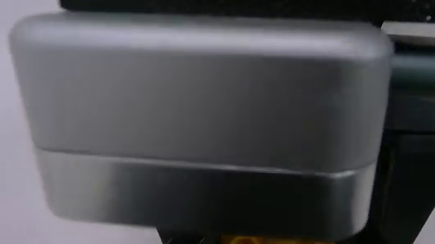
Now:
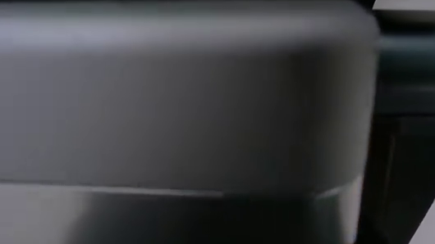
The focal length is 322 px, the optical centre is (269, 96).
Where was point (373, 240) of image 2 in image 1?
on the gripper
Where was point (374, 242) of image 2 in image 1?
on the gripper
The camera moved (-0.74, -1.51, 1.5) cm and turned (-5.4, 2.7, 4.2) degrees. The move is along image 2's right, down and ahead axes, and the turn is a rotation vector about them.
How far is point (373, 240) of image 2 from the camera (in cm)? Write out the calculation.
In image 1: it moves with the camera, so can't triangulate
Depth by eye ≈ 6.5 cm
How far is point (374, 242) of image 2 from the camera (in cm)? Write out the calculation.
In image 1: it moves with the camera, so can't triangulate
Depth by eye ≈ 6.5 cm
